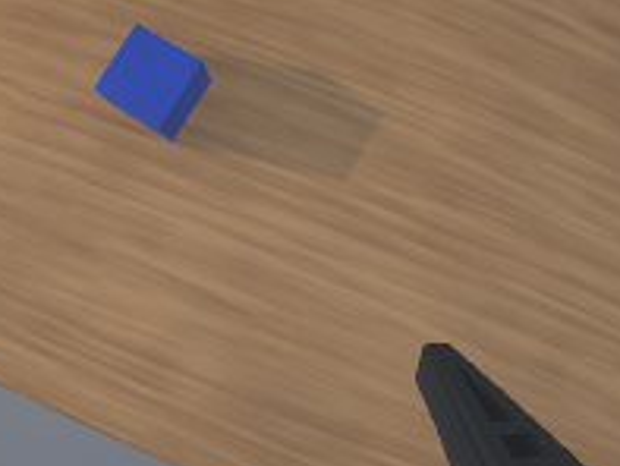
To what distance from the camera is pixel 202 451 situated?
1.043 feet

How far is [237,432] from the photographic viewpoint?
31.9 centimetres

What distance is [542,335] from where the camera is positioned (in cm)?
32.4

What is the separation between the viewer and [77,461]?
1.231 m

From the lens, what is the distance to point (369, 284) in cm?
32.4

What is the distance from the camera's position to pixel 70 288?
321 mm

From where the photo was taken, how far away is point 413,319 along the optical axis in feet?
1.061

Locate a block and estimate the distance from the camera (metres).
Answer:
(155, 83), 0.293 metres

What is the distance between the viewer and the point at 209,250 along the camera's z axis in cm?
32.3
